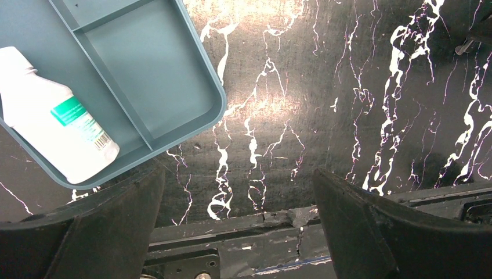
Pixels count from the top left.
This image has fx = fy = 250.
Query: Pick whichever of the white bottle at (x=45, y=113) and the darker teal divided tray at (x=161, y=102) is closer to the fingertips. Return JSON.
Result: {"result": "darker teal divided tray"}
